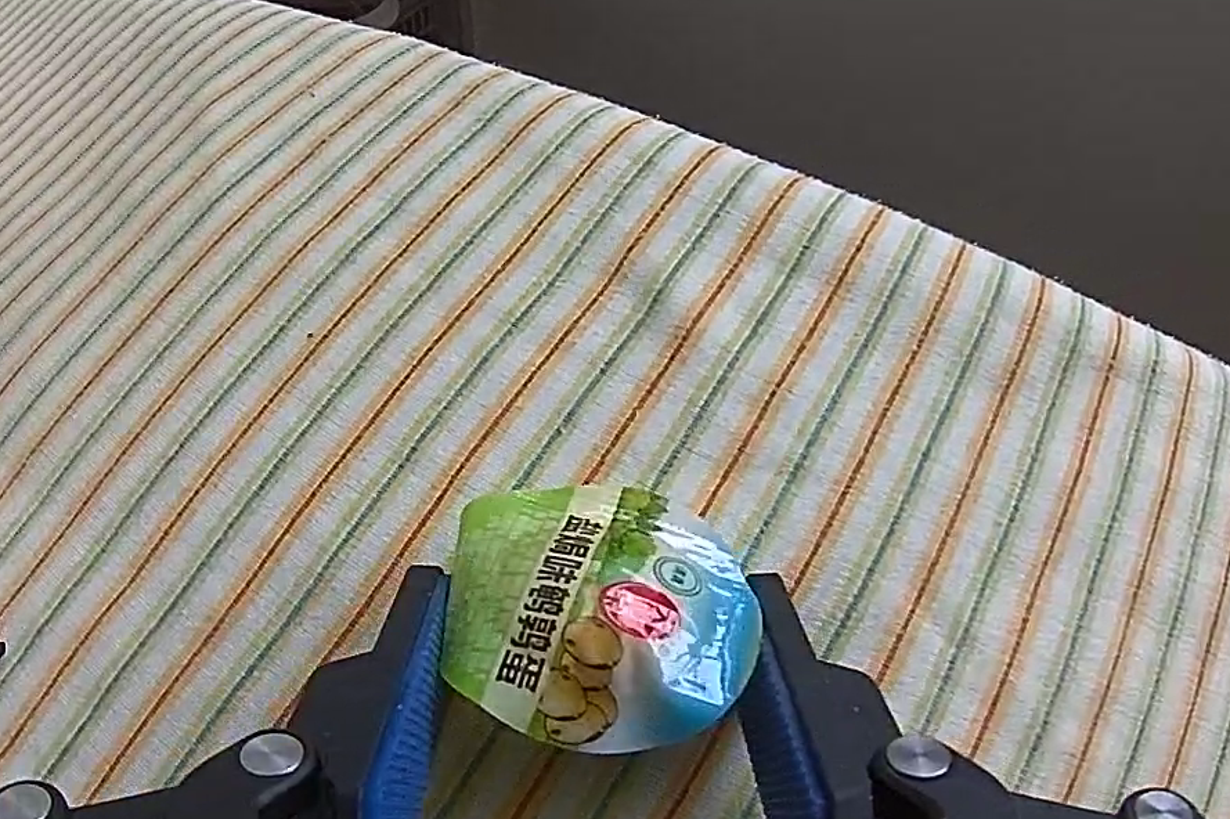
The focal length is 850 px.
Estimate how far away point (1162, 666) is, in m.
0.119
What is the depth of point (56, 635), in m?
0.123
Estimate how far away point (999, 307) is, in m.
0.158
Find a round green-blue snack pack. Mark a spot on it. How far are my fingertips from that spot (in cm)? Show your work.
Where the fingertips would meet: at (589, 610), depth ≈ 12.9 cm
Round green-blue snack pack: at (605, 624), depth ≈ 10.1 cm
Ahead = object depth − fingertip depth = 10.1 − 12.9 = -2.8 cm
Right of the fingertips ≈ 0.2 cm
Down from the fingertips ≈ -0.6 cm
Straight-line distance = √(ahead² + right² + down²) = √((-2.8)² + 0.2² + (-0.6)²) = 2.9 cm
